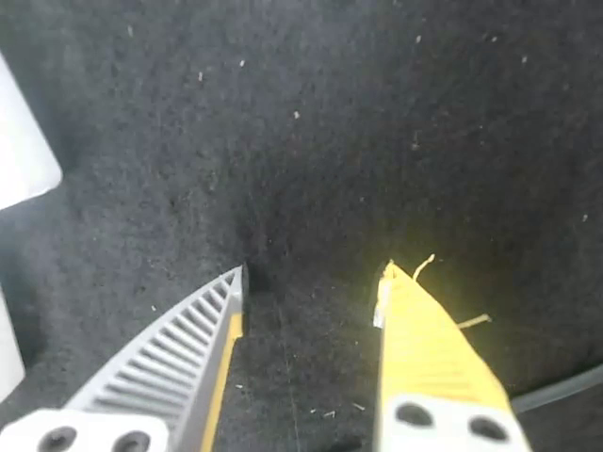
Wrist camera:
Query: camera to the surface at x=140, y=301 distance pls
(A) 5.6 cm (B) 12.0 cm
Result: B
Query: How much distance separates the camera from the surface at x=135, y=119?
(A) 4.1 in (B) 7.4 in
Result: A
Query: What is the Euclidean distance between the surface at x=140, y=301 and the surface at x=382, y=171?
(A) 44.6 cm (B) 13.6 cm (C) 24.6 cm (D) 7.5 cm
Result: D
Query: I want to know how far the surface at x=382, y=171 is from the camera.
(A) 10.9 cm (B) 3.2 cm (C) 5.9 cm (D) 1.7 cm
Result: A
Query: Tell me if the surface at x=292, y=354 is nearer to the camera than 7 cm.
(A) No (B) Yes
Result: A
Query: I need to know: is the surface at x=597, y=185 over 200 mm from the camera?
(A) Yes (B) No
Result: B
